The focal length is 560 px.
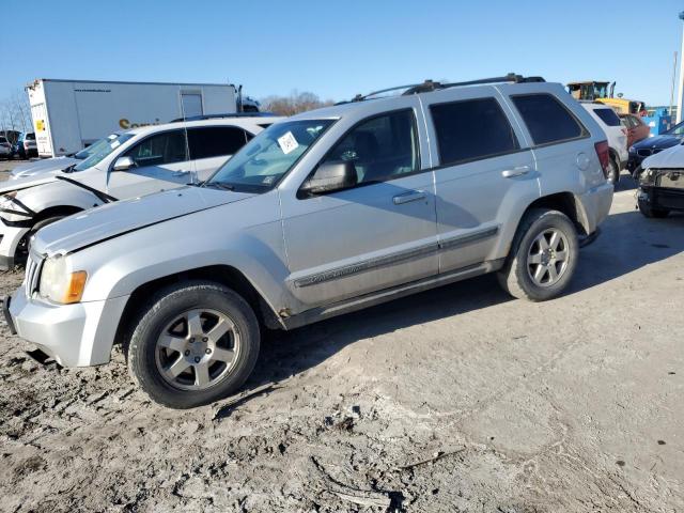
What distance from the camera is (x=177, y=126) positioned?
7.89 metres

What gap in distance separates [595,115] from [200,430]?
11730mm

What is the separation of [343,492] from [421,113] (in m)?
2.91

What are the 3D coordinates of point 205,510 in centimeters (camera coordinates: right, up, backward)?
(-64, -120, -263)

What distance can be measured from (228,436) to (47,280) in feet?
4.89

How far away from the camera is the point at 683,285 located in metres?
5.33

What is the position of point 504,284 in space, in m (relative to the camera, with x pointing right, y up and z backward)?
(1.46, -0.25, -4.99)

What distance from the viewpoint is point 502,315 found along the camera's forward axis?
4832 mm

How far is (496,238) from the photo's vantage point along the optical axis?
467cm

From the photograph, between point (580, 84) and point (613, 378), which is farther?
point (580, 84)

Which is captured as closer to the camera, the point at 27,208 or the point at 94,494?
the point at 94,494

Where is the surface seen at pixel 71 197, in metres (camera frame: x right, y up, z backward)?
(-3.42, 0.75, -7.04)

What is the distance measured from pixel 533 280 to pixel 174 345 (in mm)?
3140

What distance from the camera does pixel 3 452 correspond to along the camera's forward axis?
3.21m

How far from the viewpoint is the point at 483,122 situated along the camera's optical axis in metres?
4.73

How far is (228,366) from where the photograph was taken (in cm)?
364

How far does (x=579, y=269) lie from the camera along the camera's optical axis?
19.9ft

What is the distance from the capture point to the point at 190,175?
784cm

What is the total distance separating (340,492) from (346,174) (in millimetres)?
2006

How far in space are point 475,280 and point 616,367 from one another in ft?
7.24

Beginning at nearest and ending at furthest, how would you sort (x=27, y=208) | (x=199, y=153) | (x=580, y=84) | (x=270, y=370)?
1. (x=270, y=370)
2. (x=27, y=208)
3. (x=199, y=153)
4. (x=580, y=84)

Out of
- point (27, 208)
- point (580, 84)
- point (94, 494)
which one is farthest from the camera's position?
point (580, 84)

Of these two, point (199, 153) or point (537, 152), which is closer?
point (537, 152)
